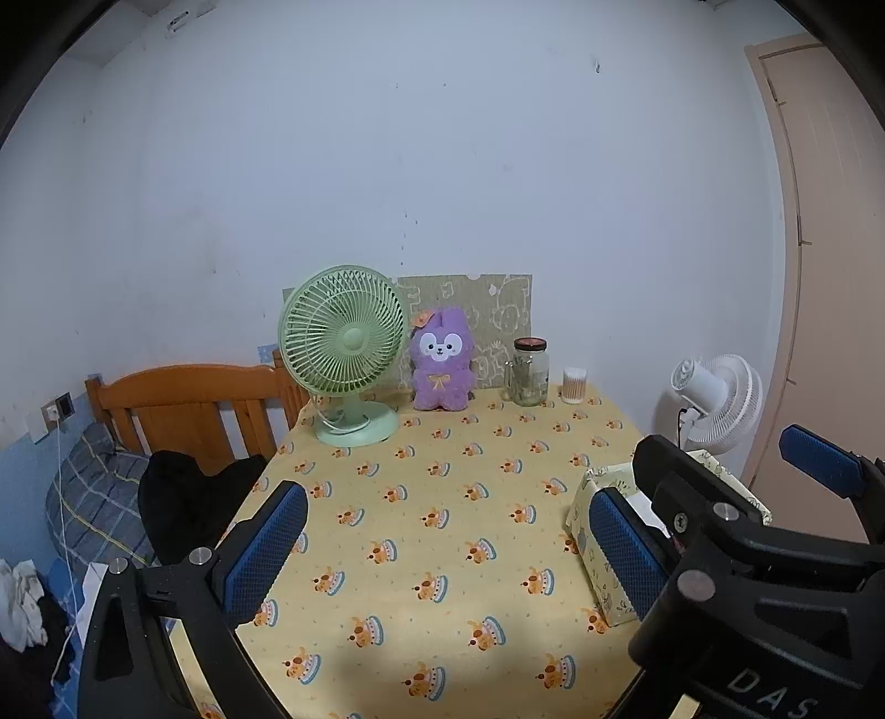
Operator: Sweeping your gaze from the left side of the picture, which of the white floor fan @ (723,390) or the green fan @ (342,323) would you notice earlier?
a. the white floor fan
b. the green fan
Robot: b. the green fan
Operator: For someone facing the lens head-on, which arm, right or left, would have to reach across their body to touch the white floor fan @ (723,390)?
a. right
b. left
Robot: a. right
